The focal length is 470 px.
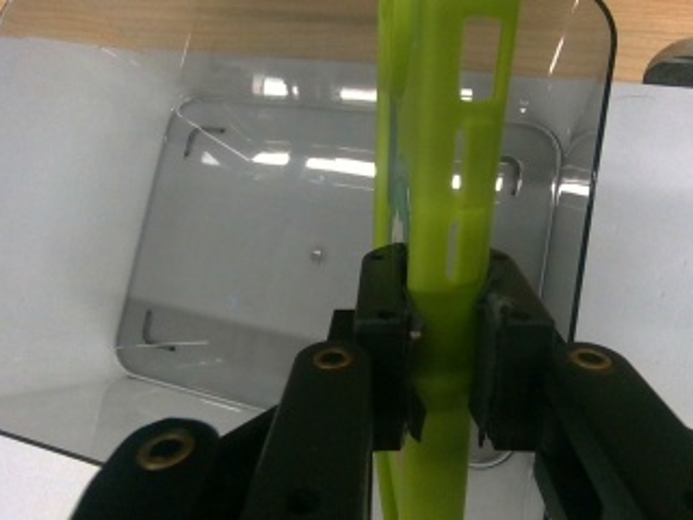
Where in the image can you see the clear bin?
(70, 217)

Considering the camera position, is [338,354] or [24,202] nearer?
[338,354]

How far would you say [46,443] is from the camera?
0.539 ft

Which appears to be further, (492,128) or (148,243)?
(148,243)

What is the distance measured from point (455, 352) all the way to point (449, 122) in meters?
0.041

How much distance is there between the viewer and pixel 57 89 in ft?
0.733

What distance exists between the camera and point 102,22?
238 mm

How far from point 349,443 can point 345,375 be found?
0.014m

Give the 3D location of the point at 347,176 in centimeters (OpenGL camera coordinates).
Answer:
(0.1, 4.4, -25.0)

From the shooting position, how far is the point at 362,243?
0.797ft

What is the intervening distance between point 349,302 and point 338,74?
0.126m

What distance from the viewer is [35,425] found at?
180mm

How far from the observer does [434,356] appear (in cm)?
8.7

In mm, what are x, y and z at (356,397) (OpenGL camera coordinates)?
(1, -19, -64)

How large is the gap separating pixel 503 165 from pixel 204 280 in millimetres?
171

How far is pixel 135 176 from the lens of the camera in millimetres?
279

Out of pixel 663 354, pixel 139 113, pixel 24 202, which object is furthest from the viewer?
pixel 139 113

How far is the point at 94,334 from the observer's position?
26.8 centimetres
